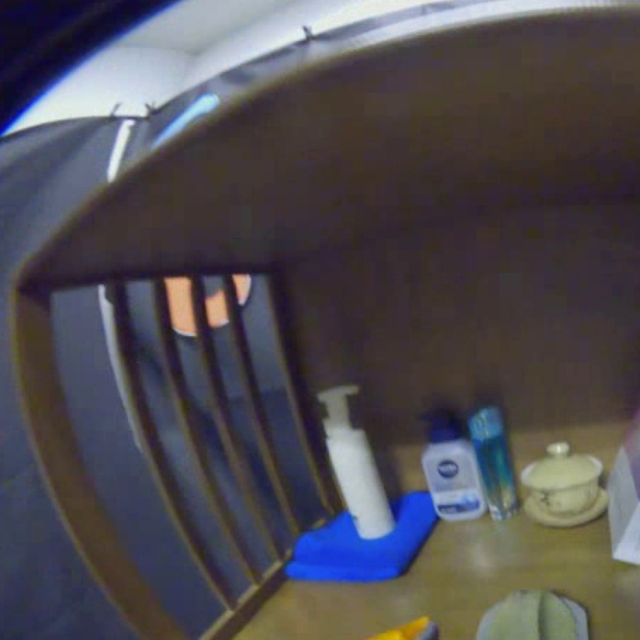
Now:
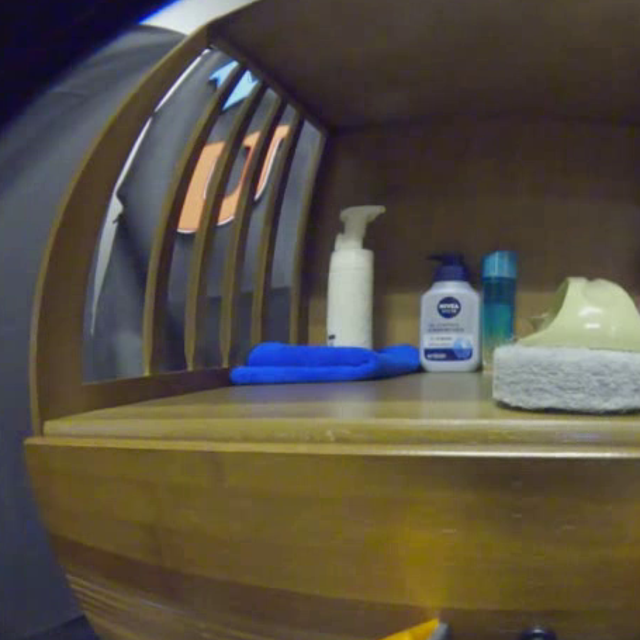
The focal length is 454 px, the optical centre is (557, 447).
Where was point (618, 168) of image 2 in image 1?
[586, 270]
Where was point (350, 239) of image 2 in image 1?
[338, 424]
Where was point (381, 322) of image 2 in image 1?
[393, 478]
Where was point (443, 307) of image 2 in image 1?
[443, 469]
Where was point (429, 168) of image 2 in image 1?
[387, 306]
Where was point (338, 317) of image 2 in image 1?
[354, 503]
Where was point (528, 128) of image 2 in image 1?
[475, 235]
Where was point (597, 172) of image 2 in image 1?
[564, 281]
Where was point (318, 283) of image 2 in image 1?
[327, 438]
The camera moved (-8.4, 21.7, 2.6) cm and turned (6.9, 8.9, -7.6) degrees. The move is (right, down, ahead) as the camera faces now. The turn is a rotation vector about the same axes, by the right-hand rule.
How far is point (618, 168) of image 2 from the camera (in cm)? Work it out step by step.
Same point in image 1: (586, 270)
Lens distortion: too large to triangulate
Depth ≈ 42.1 cm
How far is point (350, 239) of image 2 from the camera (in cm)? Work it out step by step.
Same point in image 1: (338, 424)
Lens distortion: too large to triangulate
Depth ≈ 36.2 cm
